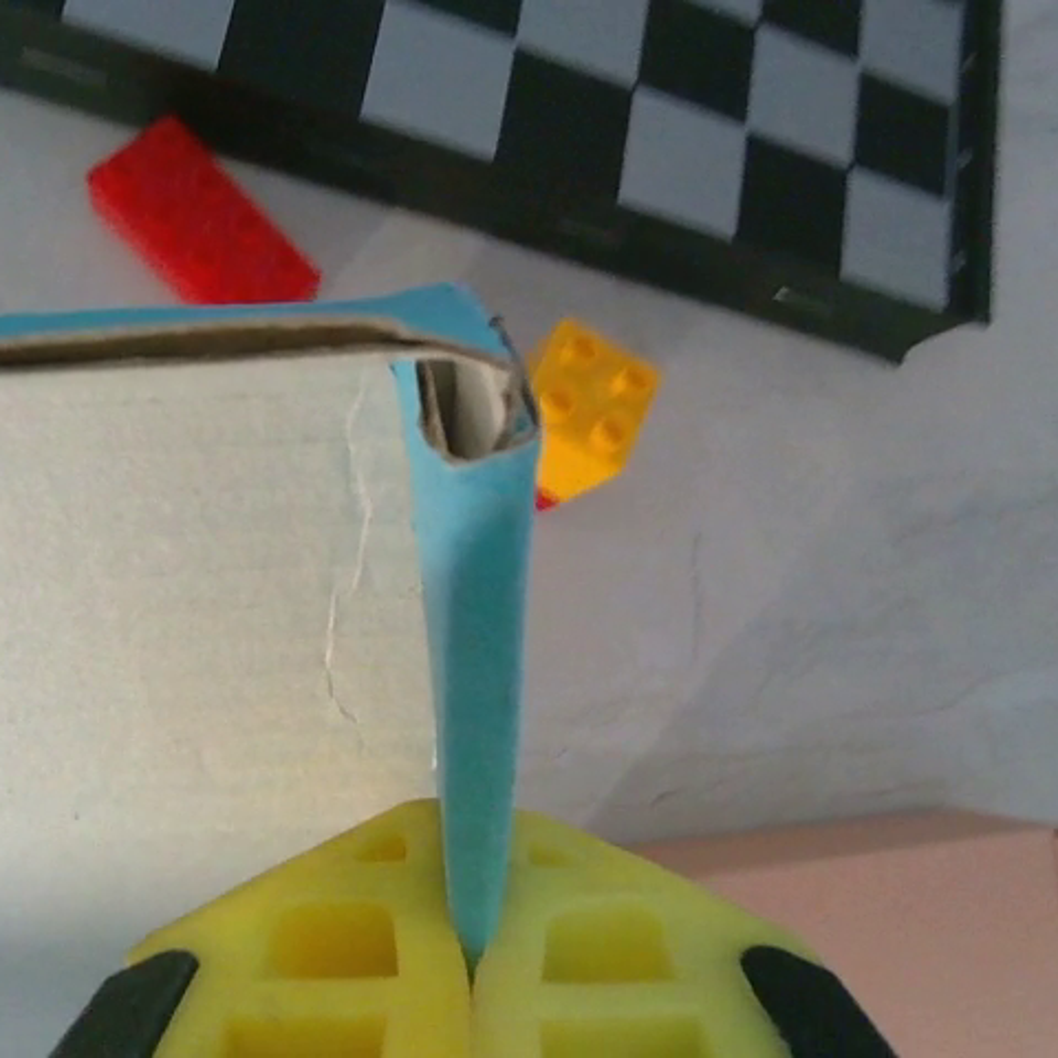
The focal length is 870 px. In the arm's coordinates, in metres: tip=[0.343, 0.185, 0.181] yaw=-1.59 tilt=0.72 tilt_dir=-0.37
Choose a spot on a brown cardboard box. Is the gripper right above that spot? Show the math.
Brown cardboard box: pixel (951, 915)
Where the gripper would land: (354, 800)
Gap right in the image ≈ 0.183 m
Gap up in the image ≈ -0.042 m
Image right, in the arm's axes = (cos(yaw), sin(yaw)) = (cos(-1.59), sin(-1.59)) = (-0.019, -1.000)
Image up, in the arm's axes = (-sin(yaw), cos(yaw)) = (1.000, -0.019)
Move = gap right × image right + gap up × image up = 0.183 × (-0.019, -1.000) + (-0.042) × (1.000, -0.019) = (-0.045, -0.182) m
New position = tip + move = (0.343, 0.185) + (-0.045, -0.182) = (0.298, 0.003) m
Distance to move = √((-0.045)² + (-0.182)²) = 0.187 m
Lined up (within 0.02 m)? 0.187 ≥ 0.02, so no
